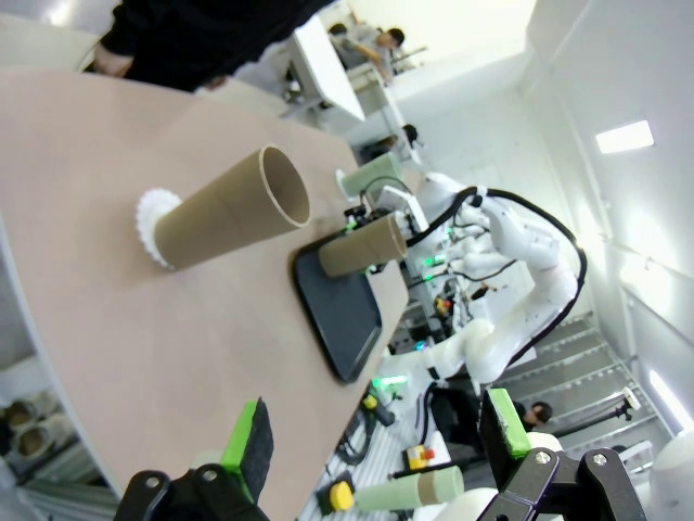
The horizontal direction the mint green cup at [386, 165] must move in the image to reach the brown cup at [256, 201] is left.
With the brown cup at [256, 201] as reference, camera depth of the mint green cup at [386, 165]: farther.
